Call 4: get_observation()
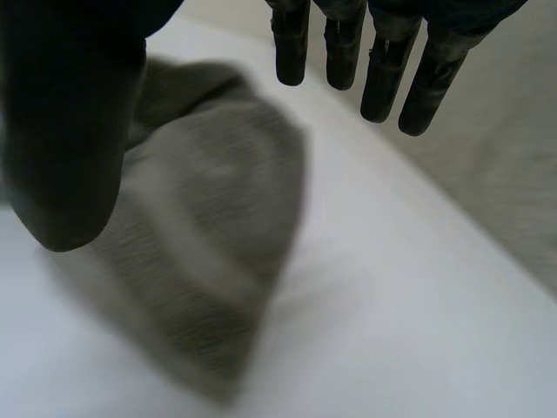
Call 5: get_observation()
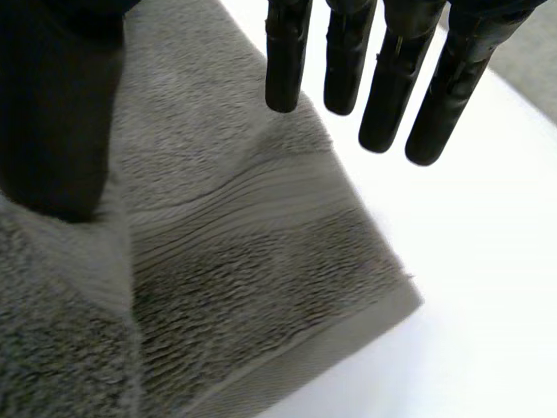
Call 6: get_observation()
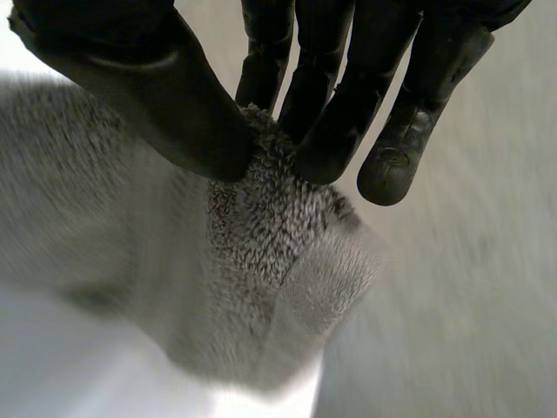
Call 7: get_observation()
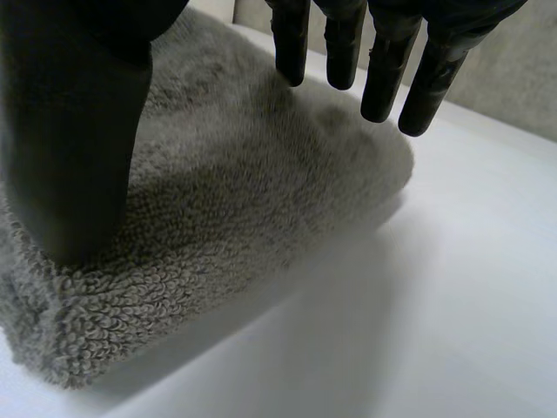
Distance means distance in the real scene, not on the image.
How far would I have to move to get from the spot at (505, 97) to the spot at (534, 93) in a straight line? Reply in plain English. Straight-line distance, the spot at (505, 97) to the spot at (534, 93): 39 millimetres.
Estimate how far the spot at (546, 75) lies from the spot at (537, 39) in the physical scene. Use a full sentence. Measured in 3D, the distance from the spot at (537, 39) to the spot at (546, 75) is 54 millimetres.
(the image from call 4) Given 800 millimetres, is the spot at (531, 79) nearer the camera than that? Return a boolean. True
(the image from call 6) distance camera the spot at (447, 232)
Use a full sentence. Seen from the camera, the spot at (447, 232) lies at a depth of 599 millimetres.
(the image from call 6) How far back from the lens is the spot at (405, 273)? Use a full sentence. Looking through the camera, the spot at (405, 273) is about 641 millimetres away.
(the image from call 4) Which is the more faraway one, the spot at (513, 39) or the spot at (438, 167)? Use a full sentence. Comparing how far the spot at (513, 39) and the spot at (438, 167) are from the camera, the farther is the spot at (438, 167).
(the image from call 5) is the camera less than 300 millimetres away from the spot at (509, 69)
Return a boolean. False
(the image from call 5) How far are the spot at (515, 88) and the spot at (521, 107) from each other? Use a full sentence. distance from the spot at (515, 88) to the spot at (521, 107) is roughly 53 millimetres
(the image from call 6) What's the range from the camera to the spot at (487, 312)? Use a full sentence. The picture puts the spot at (487, 312) at a depth of 608 millimetres.
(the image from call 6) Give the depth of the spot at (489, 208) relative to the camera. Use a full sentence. The picture puts the spot at (489, 208) at a depth of 568 millimetres.
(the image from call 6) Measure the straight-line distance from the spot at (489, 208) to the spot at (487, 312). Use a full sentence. The spot at (487, 312) lies at a distance from the spot at (489, 208) of about 193 millimetres.
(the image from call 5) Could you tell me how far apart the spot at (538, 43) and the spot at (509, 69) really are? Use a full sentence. The segment joining the spot at (538, 43) and the spot at (509, 69) has a length of 43 millimetres.
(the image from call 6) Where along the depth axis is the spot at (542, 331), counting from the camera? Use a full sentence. The z-distance from the camera to the spot at (542, 331) is 589 millimetres.
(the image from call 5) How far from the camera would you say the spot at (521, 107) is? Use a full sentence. The distance between the camera and the spot at (521, 107) comes out to 506 millimetres.
